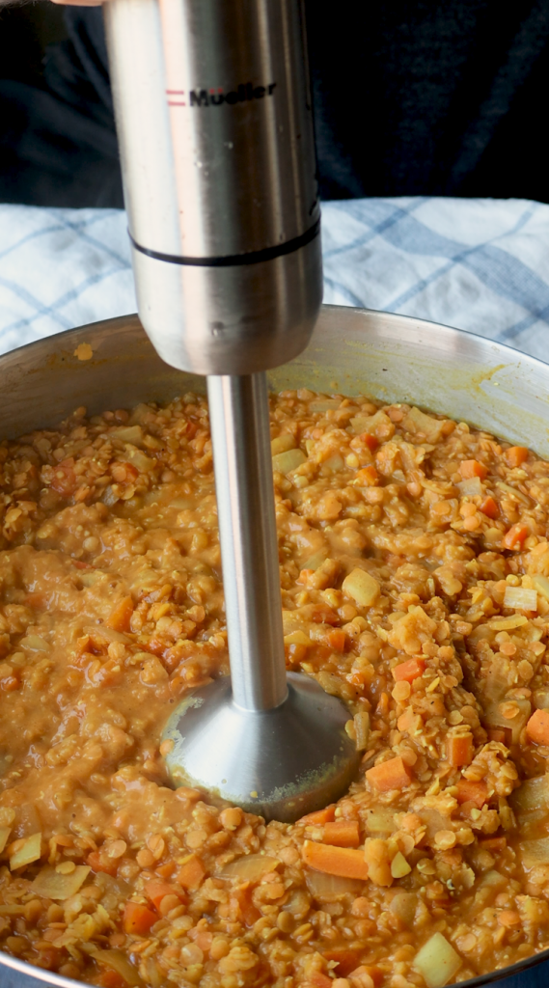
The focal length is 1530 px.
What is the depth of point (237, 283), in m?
0.450
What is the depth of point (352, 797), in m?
0.612
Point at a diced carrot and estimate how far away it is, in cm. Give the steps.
Position in the image: (335, 860)
Edges: (302, 851), (368, 869)
Span in pixels = √((368 - 302)² + (869 - 851)²) = 68 px
Actual span ≈ 2.6 cm
Depth = focal length × actual span / span in pixels = 1530 × 2.6 / 68 = 58.5 cm
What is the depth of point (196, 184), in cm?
43.8
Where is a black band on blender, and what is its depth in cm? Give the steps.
Position in the image: (235, 258)
Edges: (140, 252), (318, 233)
Span in pixels = √((318 - 140)² + (252 - 233)²) = 179 px
Actual span ≈ 5.3 cm
Depth = focal length × actual span / span in pixels = 1530 × 5.3 / 179 = 45.3 cm
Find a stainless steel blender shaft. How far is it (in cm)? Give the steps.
Position in the image: (249, 539)
Edges: (237, 376), (260, 708)
Span in pixels = √((260 - 237)² + (708 - 376)²) = 333 px
Actual span ≈ 11.7 cm
Depth = focal length × actual span / span in pixels = 1530 × 11.7 / 333 = 53.8 cm
